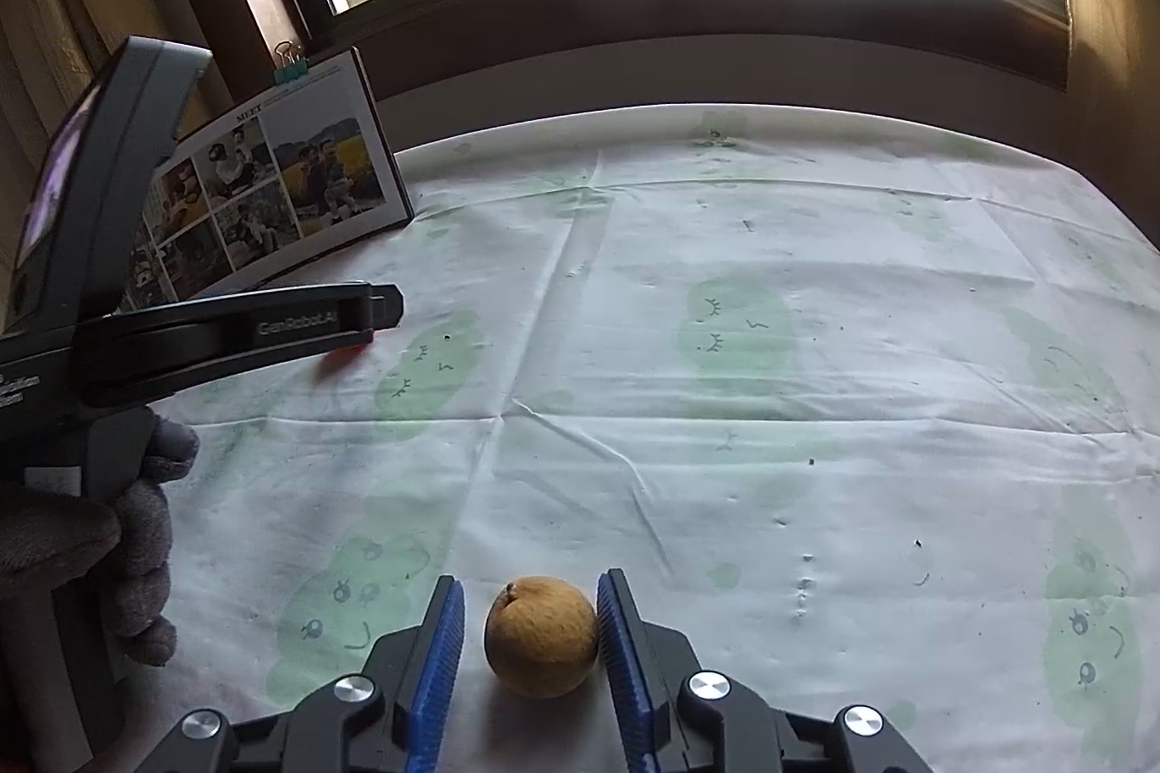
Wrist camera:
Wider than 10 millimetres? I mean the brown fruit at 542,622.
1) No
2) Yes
2
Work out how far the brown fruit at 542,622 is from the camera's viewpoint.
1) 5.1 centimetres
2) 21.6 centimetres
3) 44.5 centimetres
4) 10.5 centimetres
4
